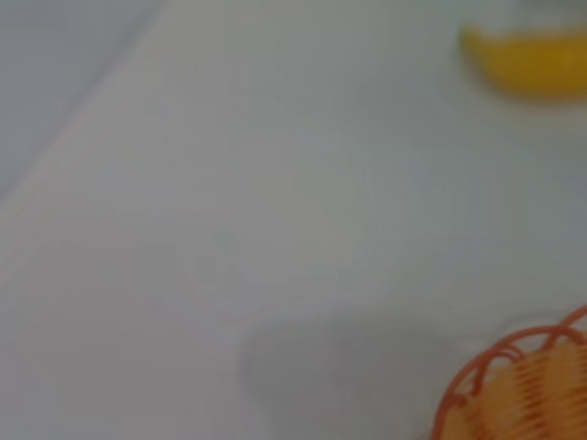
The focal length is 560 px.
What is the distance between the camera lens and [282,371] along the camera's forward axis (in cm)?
28.9

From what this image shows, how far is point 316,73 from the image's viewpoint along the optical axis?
0.42 metres

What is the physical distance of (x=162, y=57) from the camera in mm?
474

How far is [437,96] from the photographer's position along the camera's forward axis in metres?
0.39

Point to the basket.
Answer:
(522, 390)

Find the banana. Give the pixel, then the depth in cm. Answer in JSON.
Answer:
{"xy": [532, 60], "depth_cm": 36.9}

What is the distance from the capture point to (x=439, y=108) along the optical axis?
1.249 ft

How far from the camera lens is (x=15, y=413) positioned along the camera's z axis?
0.30 meters

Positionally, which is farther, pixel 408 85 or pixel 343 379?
pixel 408 85

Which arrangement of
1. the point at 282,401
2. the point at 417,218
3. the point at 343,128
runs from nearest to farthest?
the point at 282,401 → the point at 417,218 → the point at 343,128

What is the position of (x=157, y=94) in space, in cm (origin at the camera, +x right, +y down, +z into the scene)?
(-10.3, -10.2, 44.6)

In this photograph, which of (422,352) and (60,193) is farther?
(60,193)

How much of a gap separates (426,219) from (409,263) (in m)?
0.03

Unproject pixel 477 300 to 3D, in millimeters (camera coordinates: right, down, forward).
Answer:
(99, 41, 294)

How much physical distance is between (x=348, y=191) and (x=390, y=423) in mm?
145

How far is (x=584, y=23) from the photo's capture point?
403 mm

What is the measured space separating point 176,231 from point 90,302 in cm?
6.7

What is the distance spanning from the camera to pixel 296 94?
1.363 ft

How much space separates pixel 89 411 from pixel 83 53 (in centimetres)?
27.3
